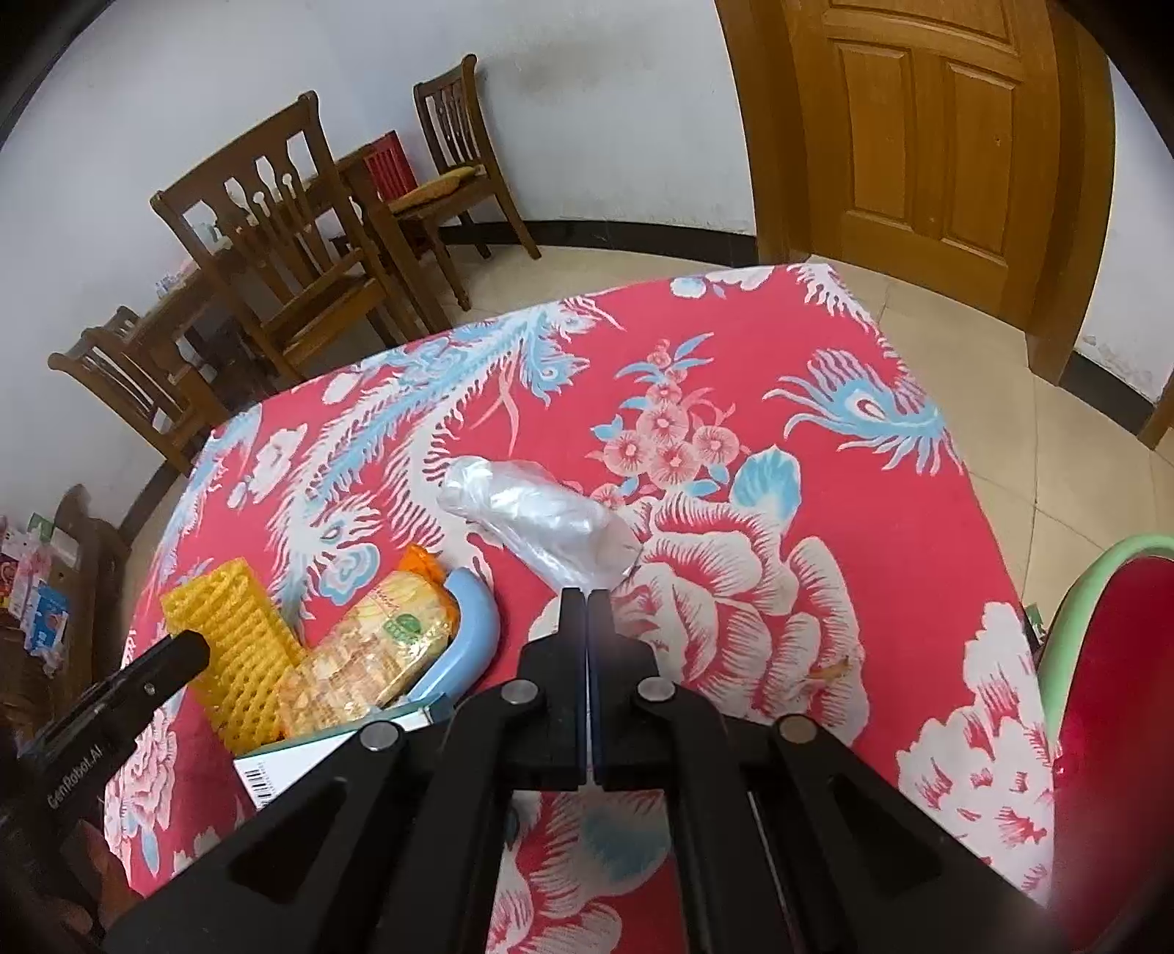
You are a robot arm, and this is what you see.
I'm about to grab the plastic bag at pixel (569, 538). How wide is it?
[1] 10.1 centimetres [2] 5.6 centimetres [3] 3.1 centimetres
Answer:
[3]
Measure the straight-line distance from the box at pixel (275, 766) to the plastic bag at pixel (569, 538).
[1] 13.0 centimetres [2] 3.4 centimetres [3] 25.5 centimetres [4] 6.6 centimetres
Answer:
[1]
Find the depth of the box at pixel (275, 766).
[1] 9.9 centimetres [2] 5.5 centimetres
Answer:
[1]
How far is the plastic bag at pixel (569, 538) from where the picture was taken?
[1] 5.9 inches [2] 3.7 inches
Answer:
[1]
